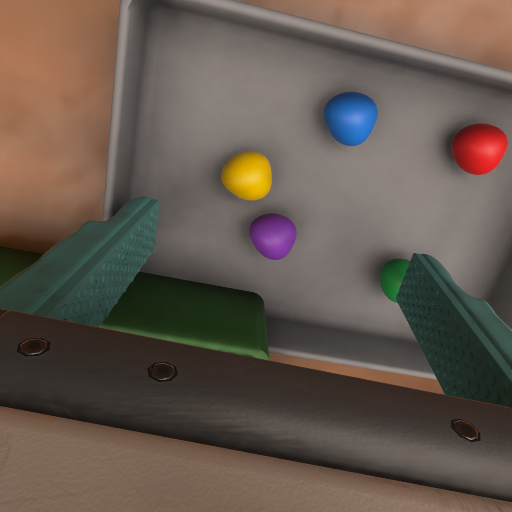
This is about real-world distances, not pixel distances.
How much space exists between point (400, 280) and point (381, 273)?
0.039 ft

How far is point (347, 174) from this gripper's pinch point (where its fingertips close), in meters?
0.051

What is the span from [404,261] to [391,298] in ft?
0.064

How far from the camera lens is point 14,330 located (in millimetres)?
70

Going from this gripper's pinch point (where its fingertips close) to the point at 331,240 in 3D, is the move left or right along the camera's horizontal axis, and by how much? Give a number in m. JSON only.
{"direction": "right", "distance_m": 0.027}

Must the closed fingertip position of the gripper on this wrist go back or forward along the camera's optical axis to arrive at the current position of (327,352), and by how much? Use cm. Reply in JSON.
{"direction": "forward", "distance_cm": 2.1}

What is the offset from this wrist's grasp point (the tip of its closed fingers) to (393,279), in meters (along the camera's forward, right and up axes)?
(0.018, 0.055, -0.013)

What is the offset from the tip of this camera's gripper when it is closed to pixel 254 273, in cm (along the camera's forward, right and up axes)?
(3.4, -1.2, -1.1)

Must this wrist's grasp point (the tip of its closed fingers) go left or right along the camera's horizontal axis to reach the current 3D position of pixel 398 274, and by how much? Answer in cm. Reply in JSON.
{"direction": "right", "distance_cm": 5.7}

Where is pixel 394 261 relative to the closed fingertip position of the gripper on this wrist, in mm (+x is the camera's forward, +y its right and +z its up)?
(22, 57, -5)

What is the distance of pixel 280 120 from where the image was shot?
0.189m

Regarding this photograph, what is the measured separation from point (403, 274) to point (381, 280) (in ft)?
0.042

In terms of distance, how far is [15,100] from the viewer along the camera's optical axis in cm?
18.6

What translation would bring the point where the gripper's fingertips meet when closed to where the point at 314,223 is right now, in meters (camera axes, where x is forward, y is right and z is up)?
(0.024, 0.018, 0.014)

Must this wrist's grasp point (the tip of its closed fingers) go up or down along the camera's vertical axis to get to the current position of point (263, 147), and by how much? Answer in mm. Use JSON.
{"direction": "up", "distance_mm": 48}

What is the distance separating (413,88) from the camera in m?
0.186

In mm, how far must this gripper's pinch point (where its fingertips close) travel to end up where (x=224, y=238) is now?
38

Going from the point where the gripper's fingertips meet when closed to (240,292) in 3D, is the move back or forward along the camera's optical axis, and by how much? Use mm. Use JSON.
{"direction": "forward", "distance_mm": 34}

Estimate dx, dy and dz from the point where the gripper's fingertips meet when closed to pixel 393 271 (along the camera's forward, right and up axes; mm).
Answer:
(19, 55, -10)

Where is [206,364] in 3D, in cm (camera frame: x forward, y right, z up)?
(7.1, -0.8, -1.8)
